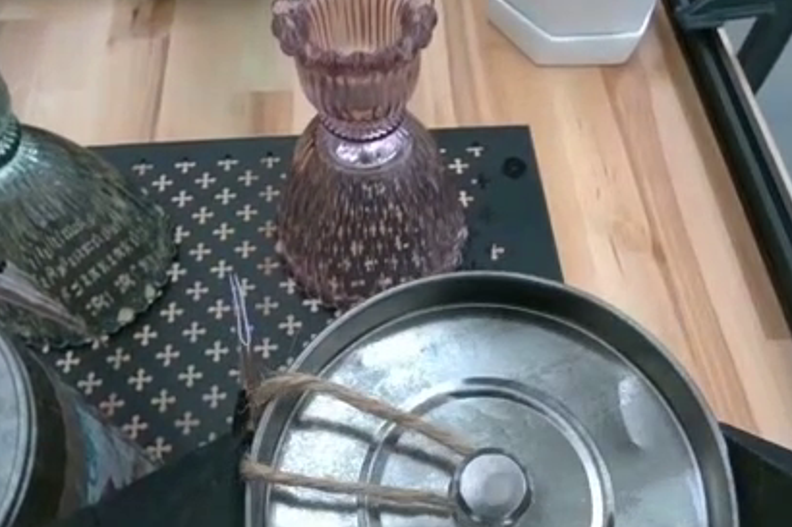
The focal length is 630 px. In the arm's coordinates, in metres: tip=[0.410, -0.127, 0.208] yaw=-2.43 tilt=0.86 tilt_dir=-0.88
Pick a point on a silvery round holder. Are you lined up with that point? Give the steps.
Silvery round holder: pixel (489, 485)
Where the gripper would land if it went straight down: (479, 453)
Error right in the image ≈ 0.001 m
Error up in the image ≈ -0.006 m
Image right, in the arm's axes = (cos(yaw), sin(yaw)) = (cos(-2.43), sin(-2.43)) = (-0.757, -0.653)
Image up, in the arm's axes = (-sin(yaw), cos(yaw)) = (0.653, -0.757)
Move = error right · image right + error up · image up = 0.001 · (-0.757, -0.653) + (-0.006) · (0.653, -0.757) = (-0.005, 0.004) m
Target = tip + move = (0.410, -0.127) + (-0.005, 0.004) = (0.405, -0.123) m
Length of the move = √((-0.005)² + 0.004²) = 0.006 m
Lined up (within 0.02 m)? 0.006 < 0.02, so yes
